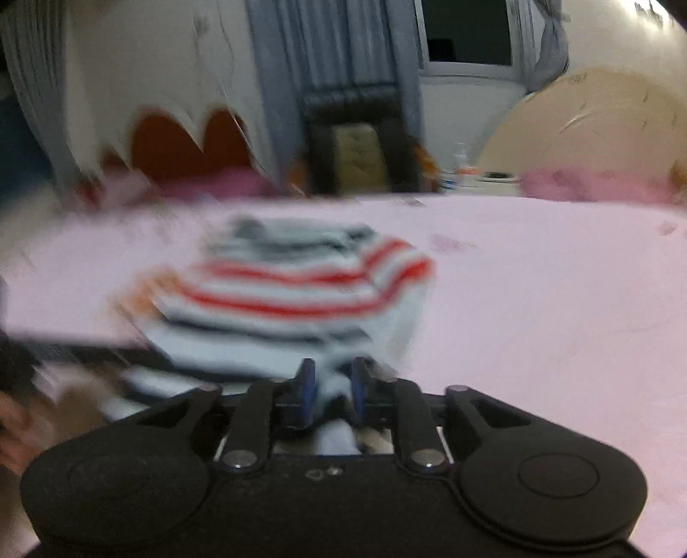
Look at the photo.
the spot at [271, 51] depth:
1180 millimetres
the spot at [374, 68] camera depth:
1175 millimetres
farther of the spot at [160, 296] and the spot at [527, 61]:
the spot at [527, 61]
